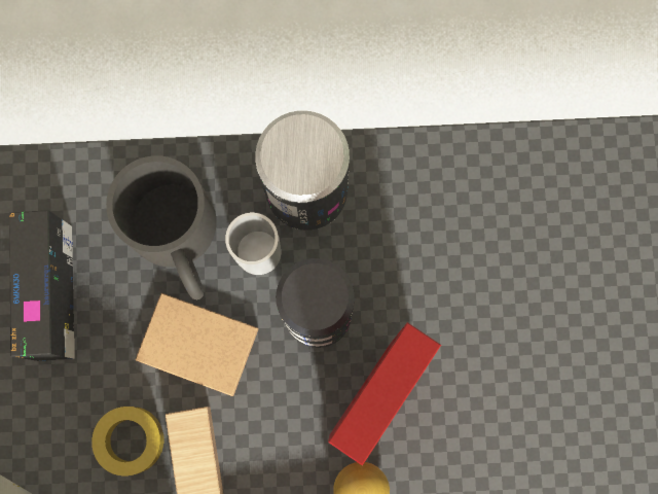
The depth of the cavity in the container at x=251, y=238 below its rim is 6 cm.
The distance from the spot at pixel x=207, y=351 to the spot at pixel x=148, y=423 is 7 cm.
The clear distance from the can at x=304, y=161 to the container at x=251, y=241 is 1 cm.
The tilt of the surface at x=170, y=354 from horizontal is 0 deg.
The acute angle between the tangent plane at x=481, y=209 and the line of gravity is 90 deg.
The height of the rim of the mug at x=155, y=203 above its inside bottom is 8 cm.
